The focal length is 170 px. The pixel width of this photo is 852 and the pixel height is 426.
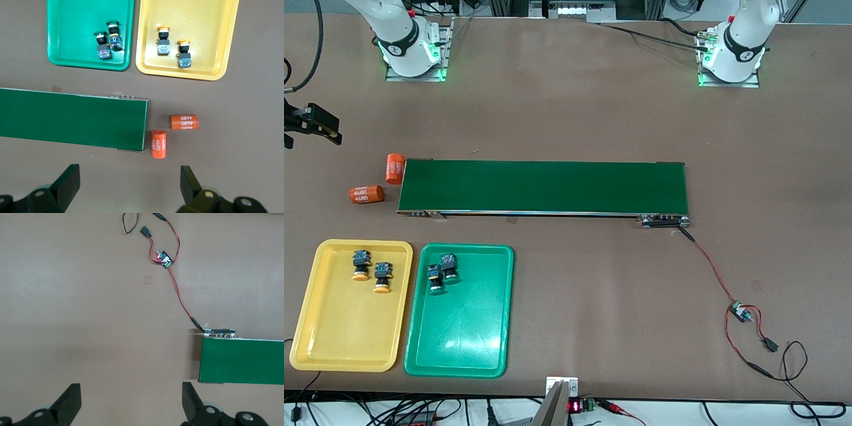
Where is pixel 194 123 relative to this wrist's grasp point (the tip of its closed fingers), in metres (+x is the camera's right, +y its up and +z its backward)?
(0.165, 0.012, -0.354)

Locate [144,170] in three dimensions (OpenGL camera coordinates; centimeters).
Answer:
(0.4, -22.2, -60.0)

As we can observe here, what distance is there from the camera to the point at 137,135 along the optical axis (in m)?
0.507

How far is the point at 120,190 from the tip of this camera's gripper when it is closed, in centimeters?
52.0

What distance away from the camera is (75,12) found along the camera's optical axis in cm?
51.5

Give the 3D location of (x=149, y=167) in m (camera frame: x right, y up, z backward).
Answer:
(0.021, -0.210, -0.597)

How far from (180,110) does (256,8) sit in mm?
362

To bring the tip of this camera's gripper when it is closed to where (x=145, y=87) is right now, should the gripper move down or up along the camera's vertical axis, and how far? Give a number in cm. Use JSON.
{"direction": "up", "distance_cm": 12.1}

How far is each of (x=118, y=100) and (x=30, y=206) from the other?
399 millimetres

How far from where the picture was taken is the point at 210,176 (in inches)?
23.19

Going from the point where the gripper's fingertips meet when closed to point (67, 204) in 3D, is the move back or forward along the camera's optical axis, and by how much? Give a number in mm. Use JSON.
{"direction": "back", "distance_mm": 37}

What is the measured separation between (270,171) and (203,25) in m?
0.524

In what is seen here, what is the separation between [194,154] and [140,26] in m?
0.443

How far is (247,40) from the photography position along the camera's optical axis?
501 millimetres

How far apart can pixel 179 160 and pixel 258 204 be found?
0.510 meters

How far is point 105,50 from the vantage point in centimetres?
50.5

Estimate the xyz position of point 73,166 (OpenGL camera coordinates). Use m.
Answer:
(-0.059, -0.050, -0.144)

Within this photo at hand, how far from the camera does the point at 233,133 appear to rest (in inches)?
21.89

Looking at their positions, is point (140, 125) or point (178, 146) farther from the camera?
point (178, 146)

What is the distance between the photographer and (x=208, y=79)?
1.664ft

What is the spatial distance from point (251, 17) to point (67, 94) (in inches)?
22.66

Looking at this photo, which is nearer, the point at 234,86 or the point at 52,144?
the point at 234,86

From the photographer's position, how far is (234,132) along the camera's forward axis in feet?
1.823

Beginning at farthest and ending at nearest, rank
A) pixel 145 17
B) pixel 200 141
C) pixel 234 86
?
1. pixel 200 141
2. pixel 234 86
3. pixel 145 17

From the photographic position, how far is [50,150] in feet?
1.984

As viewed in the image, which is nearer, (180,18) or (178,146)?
(180,18)

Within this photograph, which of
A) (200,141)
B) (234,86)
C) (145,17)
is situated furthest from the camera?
(200,141)
